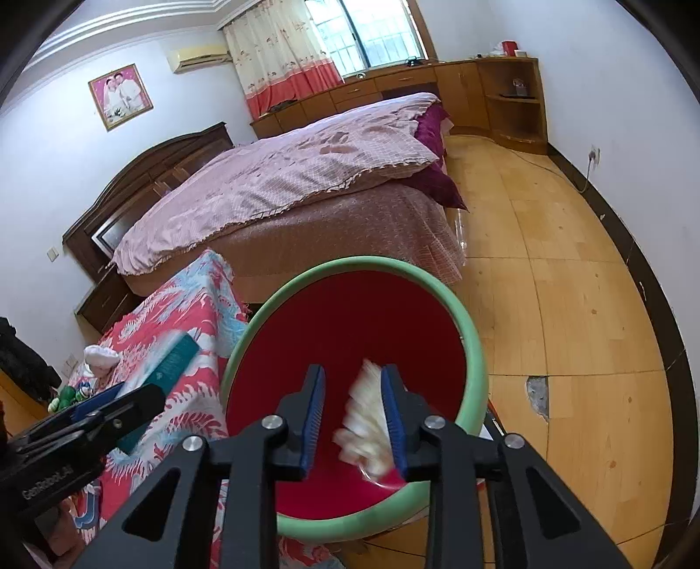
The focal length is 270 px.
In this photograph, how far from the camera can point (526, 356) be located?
2.084 ft

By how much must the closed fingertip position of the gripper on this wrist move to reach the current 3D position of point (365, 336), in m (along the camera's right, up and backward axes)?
(0.016, -0.001, -0.182)

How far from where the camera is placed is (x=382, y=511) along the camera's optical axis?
0.355ft

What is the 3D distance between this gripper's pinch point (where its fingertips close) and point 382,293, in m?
0.145

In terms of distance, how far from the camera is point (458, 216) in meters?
1.175

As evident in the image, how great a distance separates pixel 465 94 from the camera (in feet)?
5.654

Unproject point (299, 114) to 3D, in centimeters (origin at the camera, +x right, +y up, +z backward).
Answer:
(-59.8, 220.3, -250.2)

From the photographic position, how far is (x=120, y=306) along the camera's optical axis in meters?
1.327

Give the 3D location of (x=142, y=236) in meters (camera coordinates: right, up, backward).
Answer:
(-1.314, 0.430, -1.275)

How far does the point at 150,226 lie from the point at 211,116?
182.4 cm

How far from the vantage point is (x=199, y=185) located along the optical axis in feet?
5.262

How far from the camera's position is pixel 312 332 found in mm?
309

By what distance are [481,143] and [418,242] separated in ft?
6.639

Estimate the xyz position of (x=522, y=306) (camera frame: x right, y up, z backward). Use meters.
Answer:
(0.557, -0.006, -0.747)

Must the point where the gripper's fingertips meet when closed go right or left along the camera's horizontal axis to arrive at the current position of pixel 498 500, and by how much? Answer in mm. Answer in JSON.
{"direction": "right", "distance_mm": 41}

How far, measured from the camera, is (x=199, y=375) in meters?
0.200

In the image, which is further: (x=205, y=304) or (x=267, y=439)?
(x=205, y=304)

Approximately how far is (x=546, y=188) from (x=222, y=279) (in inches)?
65.56

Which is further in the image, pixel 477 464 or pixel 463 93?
pixel 463 93

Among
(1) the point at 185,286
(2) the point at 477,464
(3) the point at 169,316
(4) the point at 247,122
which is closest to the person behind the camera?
(2) the point at 477,464

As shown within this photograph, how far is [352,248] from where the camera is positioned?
64.7 centimetres

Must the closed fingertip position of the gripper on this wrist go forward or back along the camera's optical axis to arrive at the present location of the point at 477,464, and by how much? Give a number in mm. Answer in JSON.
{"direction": "back", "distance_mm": 66}

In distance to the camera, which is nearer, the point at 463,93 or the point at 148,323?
the point at 148,323

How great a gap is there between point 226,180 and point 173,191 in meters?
0.856

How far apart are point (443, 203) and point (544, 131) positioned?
1.770m

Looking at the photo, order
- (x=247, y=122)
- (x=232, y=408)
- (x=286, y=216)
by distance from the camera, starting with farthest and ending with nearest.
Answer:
1. (x=247, y=122)
2. (x=286, y=216)
3. (x=232, y=408)
